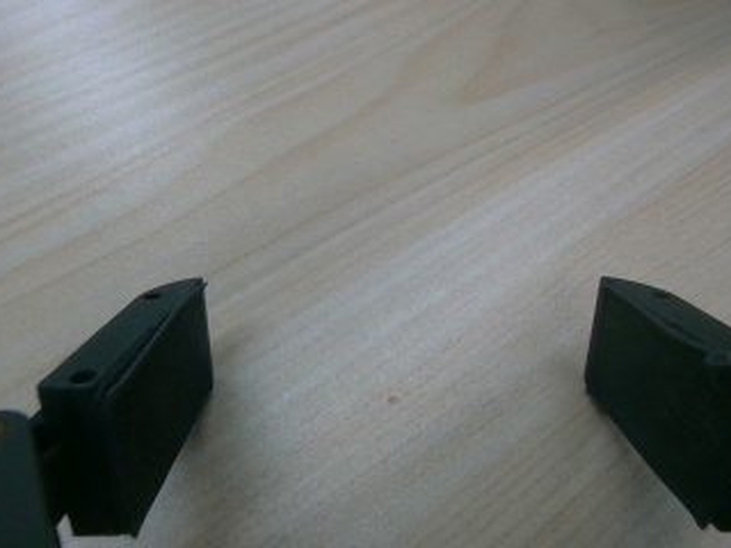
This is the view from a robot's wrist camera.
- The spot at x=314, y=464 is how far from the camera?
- 9.3 cm.
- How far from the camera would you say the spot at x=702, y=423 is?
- 6.6 cm.
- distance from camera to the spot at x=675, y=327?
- 7.1 cm.
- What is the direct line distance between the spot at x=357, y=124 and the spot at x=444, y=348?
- 6.8 cm.
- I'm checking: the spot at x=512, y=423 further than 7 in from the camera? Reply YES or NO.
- NO.
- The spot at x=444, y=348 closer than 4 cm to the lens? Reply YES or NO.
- NO.
